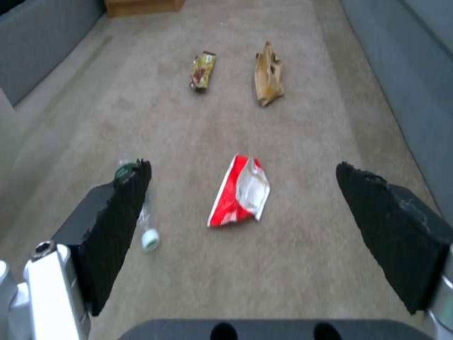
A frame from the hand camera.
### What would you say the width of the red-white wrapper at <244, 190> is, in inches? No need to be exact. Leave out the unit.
4

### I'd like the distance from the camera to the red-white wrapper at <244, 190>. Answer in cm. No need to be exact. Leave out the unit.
46

